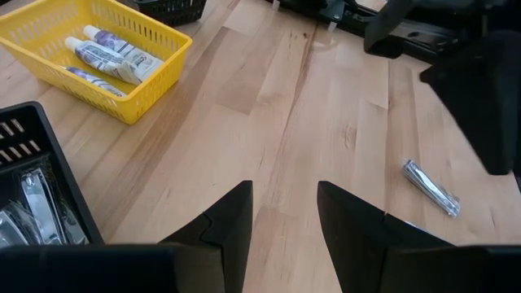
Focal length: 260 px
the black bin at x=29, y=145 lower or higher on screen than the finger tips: higher
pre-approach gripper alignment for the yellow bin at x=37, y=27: left 243 mm; up 81 mm
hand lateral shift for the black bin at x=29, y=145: left 213 mm
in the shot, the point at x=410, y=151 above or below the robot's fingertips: above
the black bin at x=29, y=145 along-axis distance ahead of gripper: 117 mm
